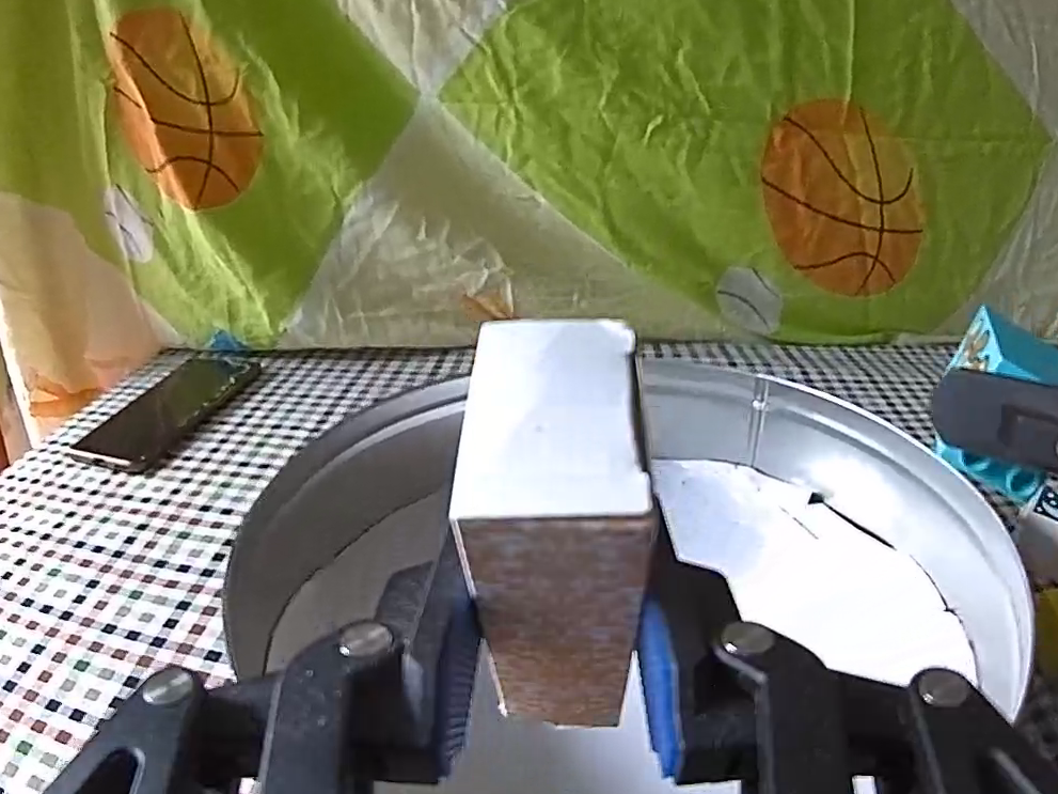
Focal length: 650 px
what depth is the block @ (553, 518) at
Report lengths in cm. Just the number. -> 7.8
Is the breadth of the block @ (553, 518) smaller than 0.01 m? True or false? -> false
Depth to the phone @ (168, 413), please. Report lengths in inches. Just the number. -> 15.4
